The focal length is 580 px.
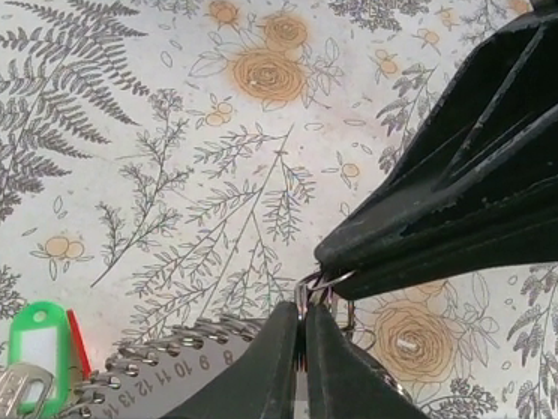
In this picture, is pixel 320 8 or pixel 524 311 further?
pixel 320 8

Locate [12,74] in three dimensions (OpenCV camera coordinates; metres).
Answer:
(-0.135, -0.069, 0.308)

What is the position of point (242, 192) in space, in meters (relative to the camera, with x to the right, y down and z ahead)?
(-0.018, -0.008, 0.291)

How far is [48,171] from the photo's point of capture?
280 mm

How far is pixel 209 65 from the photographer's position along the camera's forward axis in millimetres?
335

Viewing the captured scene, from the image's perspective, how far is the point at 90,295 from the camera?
24.9cm

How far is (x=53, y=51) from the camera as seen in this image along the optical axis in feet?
1.05

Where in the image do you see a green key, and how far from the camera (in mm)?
(41, 335), 232 mm

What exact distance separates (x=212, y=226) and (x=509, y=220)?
0.576 ft

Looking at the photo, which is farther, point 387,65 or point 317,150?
point 387,65

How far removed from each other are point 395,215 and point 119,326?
15.0 centimetres

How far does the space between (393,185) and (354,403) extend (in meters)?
0.08

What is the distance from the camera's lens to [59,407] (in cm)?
21.9

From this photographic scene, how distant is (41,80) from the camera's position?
0.31m

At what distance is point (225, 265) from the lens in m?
0.27

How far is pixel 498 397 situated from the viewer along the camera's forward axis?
252mm

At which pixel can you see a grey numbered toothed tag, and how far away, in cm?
[153, 368], 19.1 cm

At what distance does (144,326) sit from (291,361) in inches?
6.04

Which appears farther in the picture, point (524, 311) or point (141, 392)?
point (524, 311)
